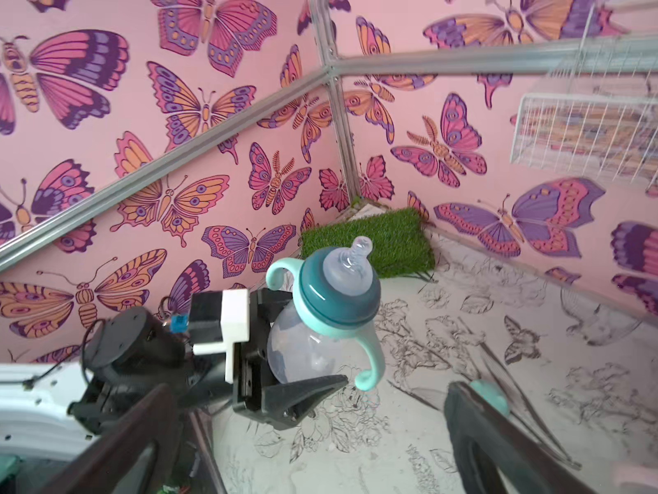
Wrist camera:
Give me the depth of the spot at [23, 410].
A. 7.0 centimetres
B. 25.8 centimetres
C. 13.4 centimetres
B

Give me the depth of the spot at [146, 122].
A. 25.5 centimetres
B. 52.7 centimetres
B

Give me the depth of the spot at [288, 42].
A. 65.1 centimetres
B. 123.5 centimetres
A

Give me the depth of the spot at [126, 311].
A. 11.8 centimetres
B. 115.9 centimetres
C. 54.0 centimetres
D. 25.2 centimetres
D

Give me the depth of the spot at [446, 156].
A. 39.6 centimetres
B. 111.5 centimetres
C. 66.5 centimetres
C

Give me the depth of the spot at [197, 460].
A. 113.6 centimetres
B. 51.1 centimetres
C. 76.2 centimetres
B

